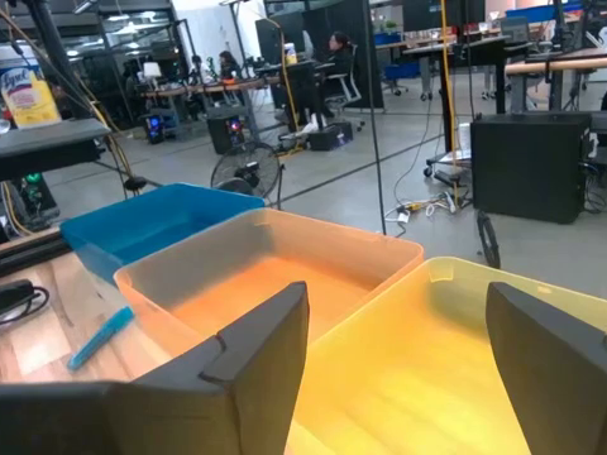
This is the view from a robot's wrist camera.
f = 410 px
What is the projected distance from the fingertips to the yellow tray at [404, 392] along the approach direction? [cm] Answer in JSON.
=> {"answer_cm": 14.2}
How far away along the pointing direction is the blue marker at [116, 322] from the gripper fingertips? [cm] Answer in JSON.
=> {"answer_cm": 27.3}
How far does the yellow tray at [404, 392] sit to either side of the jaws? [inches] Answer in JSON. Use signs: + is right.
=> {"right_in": 0.8}
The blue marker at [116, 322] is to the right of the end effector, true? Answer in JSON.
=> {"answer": false}
